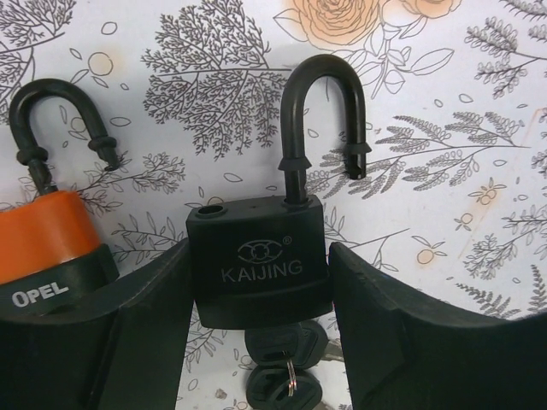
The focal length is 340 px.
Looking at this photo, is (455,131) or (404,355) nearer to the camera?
(404,355)

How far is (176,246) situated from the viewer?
5.24 inches

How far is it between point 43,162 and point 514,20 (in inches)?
8.14

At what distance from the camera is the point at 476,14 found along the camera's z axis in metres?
0.142

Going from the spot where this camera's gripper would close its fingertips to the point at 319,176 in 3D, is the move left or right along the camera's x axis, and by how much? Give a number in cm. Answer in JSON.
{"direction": "right", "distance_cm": 2.5}

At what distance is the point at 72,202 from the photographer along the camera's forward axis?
0.130 meters

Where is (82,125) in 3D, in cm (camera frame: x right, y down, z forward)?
(-7.5, -3.4, 13.5)

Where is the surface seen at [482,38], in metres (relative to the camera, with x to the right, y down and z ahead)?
(0.094, -0.074, 0.145)

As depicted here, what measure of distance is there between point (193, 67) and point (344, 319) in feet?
0.374

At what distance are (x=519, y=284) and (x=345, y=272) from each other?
125mm

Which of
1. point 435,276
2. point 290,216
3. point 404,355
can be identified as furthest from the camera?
point 435,276

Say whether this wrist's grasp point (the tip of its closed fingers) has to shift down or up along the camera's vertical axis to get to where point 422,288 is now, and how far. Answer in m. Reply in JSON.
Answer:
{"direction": "down", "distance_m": 0.024}

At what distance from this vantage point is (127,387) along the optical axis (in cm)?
7.5

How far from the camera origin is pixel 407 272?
169 millimetres

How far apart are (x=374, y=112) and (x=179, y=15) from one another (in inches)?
3.54

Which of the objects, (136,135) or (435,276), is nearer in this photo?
(136,135)

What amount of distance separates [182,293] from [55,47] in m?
0.106

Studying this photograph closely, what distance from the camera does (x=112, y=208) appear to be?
14.5 cm

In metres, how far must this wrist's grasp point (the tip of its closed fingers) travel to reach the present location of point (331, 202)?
0.038

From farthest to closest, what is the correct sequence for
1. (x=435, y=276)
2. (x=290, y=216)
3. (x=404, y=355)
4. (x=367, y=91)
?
(x=435, y=276), (x=367, y=91), (x=290, y=216), (x=404, y=355)

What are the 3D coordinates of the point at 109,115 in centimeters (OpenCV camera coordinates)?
(-6.4, -3.8, 13.6)

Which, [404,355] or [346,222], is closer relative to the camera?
[404,355]

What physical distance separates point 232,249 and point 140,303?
4.7 centimetres

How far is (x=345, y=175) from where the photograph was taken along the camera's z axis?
0.153 metres

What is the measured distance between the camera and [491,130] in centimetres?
15.6

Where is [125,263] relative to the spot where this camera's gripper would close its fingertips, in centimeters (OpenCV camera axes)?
(-6.3, 0.7, 0.2)

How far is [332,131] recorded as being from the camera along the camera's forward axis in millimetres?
148
